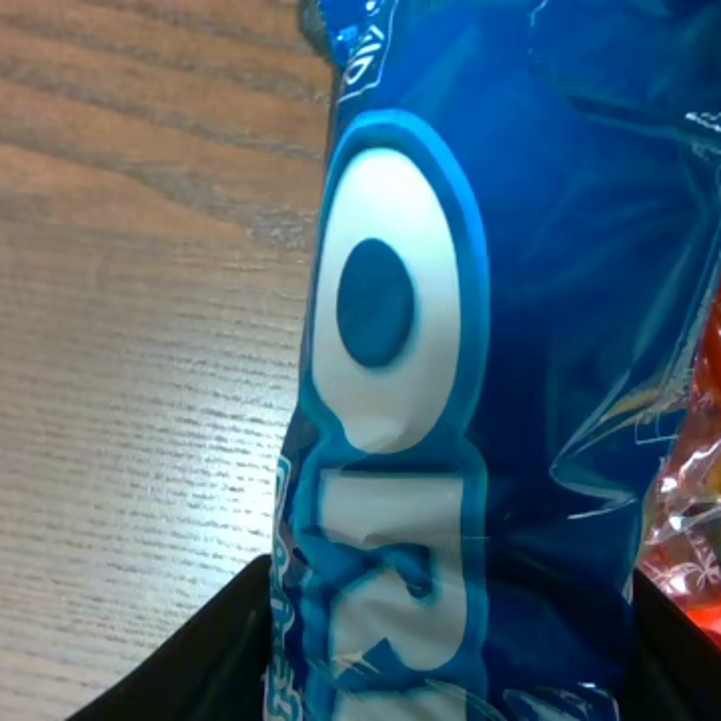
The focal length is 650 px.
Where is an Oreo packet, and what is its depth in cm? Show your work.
Position in the image: (547, 121)
Edge pixels: (303, 339), (690, 373)
Size in pixels = √((690 - 303)² + (373 - 339)²) = 388 px
Real size ≈ 4.0 cm
Distance from the camera = focal length · real size / size in pixels = 650 · 4.0 / 388 = 6.7 cm
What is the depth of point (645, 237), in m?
0.06
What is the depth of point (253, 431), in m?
0.18
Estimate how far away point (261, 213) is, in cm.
16.5
